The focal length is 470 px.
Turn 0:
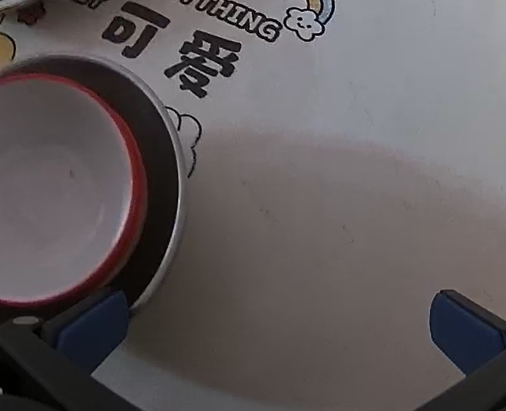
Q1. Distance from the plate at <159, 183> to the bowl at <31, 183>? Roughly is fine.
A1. about 0.05 meters

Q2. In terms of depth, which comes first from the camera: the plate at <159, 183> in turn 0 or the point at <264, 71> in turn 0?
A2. the plate at <159, 183> in turn 0

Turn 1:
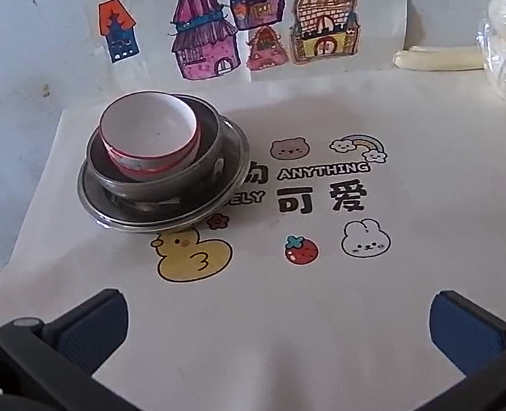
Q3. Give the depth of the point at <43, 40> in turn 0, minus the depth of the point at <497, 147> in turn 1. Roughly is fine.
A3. -0.19 meters

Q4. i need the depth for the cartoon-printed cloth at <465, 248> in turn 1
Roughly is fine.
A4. about 0.36 meters

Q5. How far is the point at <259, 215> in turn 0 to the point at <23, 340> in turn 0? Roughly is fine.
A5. about 0.15 meters

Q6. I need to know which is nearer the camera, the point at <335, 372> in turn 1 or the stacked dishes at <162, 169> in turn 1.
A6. the point at <335, 372> in turn 1

